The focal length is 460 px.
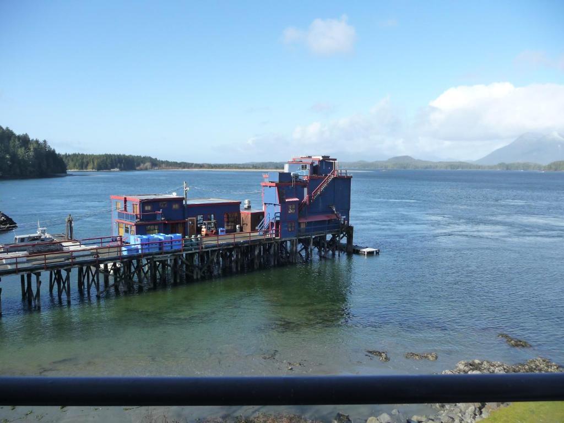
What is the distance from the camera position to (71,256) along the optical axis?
3412cm

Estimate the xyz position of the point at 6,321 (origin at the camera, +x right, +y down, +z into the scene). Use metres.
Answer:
(-17.63, 7.08, 29.64)

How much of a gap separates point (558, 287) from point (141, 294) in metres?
35.1

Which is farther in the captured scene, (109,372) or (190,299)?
(190,299)

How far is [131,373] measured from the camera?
2245 cm

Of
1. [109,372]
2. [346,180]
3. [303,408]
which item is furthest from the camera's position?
[346,180]

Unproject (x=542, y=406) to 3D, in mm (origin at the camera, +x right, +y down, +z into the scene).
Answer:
(10255, 7656, 18188)

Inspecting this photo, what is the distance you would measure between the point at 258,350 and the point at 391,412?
9.34 meters

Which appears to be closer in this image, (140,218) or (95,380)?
(95,380)

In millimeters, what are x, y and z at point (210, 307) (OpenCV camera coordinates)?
(-5200, 7007, 33719)

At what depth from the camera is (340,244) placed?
54.6 metres

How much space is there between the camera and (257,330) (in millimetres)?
29094

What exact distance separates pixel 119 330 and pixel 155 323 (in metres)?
2.29

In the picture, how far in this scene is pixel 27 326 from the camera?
94.8 feet

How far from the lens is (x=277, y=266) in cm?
4697

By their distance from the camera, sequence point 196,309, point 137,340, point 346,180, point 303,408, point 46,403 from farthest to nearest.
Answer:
point 346,180 → point 196,309 → point 137,340 → point 303,408 → point 46,403

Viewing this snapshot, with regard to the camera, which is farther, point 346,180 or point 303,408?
point 346,180

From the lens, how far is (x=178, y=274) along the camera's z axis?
41000 millimetres

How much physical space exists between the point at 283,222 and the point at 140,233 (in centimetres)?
1431

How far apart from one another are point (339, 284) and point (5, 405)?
39958 mm

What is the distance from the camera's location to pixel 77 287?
124 feet

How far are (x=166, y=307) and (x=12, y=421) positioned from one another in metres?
16.0

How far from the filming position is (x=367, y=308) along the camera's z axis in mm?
34156
